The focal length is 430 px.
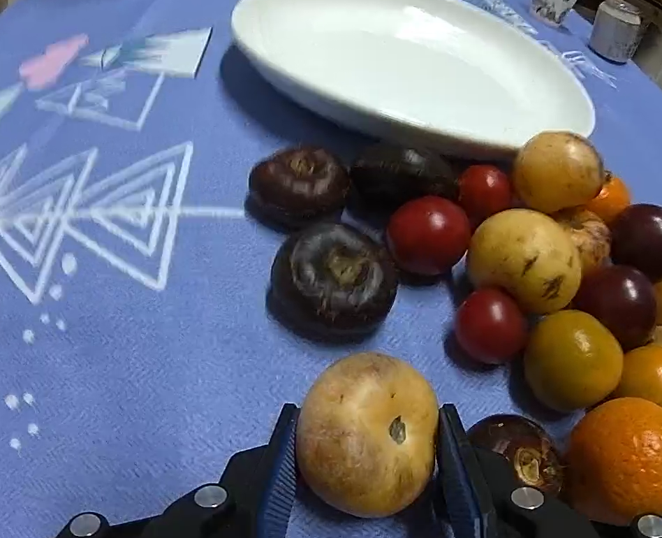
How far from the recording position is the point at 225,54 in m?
0.273

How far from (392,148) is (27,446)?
0.176m

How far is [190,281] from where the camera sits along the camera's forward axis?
0.514 ft

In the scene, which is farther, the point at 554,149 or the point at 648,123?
the point at 648,123

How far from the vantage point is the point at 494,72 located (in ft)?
1.004

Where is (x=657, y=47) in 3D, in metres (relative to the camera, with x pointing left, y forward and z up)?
(-1.344, 1.255, 0.997)

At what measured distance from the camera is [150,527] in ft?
0.227

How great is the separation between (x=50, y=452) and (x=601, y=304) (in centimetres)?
20.6

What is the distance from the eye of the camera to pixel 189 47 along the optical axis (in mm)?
277

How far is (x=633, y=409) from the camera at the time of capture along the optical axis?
0.331 ft

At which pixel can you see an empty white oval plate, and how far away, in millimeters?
(404,56), 292 millimeters

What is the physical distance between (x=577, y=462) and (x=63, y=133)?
28.3cm

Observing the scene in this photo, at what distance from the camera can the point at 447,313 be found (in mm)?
164

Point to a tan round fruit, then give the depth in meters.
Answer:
(367,434), 0.095 meters

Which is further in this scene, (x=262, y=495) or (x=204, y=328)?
(x=204, y=328)

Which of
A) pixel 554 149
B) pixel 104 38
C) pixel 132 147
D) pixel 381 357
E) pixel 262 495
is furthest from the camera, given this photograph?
pixel 104 38

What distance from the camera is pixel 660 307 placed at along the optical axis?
16.1cm

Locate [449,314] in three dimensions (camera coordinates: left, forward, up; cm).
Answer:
(-4.6, 16.4, -1.8)

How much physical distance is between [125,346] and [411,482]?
0.104 m
